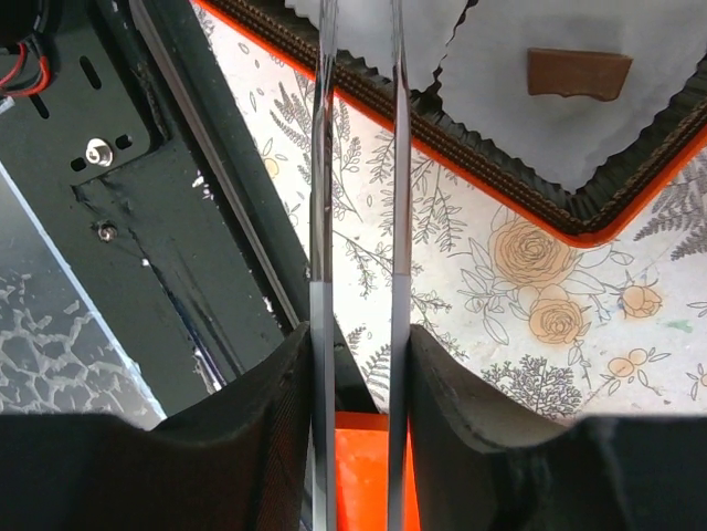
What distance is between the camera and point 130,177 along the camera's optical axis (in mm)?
270

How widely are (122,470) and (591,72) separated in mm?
200

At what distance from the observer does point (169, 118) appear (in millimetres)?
251

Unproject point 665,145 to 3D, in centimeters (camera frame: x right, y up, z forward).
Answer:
(10.5, 4.0, 15.7)

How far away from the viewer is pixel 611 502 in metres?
0.030

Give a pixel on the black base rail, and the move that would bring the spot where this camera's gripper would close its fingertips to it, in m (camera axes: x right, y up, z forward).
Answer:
(168, 221), offset (-0.109, 0.045, 0.127)

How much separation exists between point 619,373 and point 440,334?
95mm

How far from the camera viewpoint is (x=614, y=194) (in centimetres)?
16.8

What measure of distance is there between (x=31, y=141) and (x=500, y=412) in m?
0.297

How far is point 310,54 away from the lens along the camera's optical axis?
0.573 ft

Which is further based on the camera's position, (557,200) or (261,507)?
(557,200)

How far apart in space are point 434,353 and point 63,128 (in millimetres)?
249

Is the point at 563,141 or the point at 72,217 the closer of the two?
the point at 563,141

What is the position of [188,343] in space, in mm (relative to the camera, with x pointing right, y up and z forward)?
(-106, -50, 308)

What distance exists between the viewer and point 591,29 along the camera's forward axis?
183 millimetres

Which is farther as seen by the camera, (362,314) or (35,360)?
(35,360)

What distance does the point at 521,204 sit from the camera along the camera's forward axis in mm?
172

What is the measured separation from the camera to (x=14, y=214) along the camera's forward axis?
301 mm
